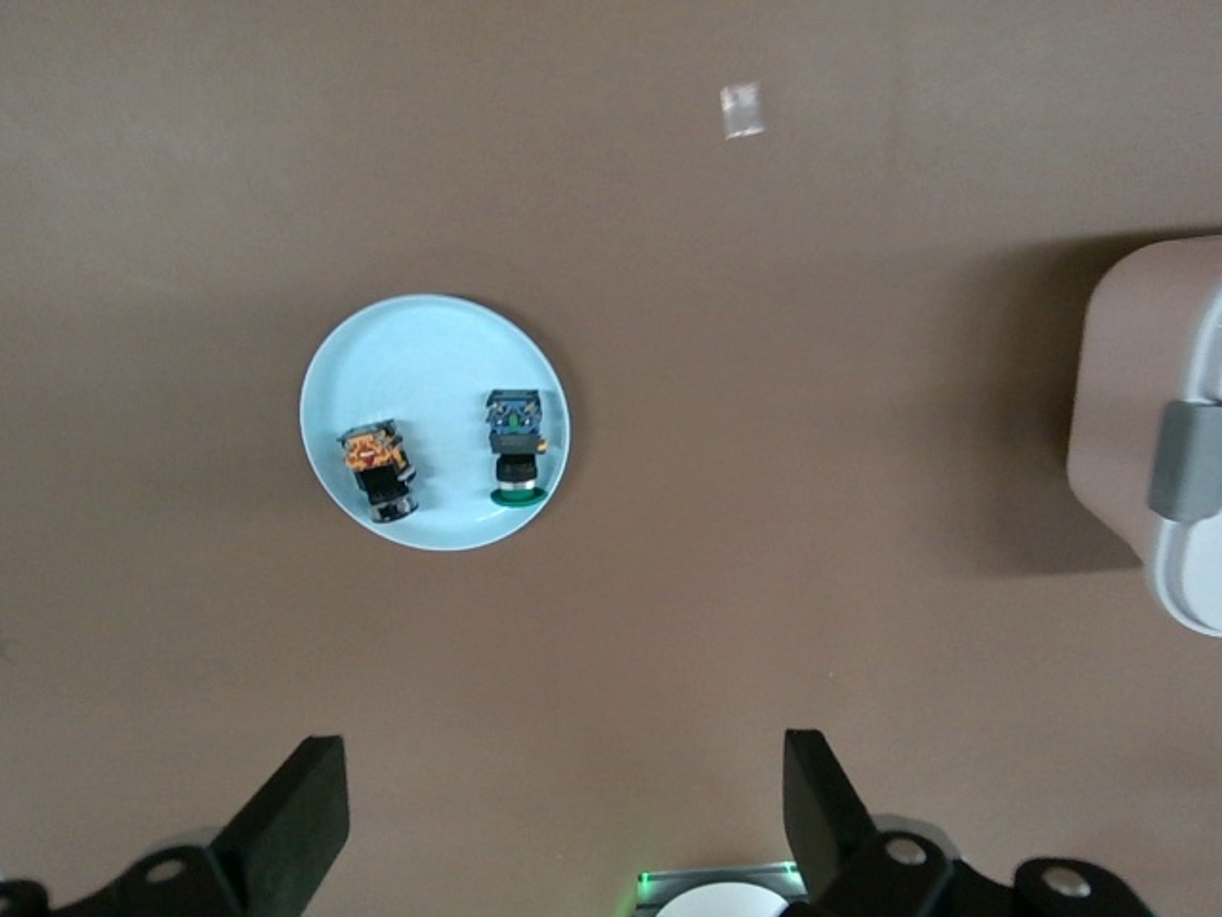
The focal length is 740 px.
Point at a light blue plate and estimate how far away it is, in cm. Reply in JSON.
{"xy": [430, 354], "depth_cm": 51.0}
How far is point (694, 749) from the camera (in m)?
0.633
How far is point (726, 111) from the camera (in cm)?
45.6
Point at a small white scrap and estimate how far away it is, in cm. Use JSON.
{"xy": [741, 107], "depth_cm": 45.6}
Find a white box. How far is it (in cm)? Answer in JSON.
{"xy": [1167, 461], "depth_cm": 38.4}
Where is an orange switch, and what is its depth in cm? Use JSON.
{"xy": [377, 469], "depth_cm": 51.0}
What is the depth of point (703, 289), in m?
0.495
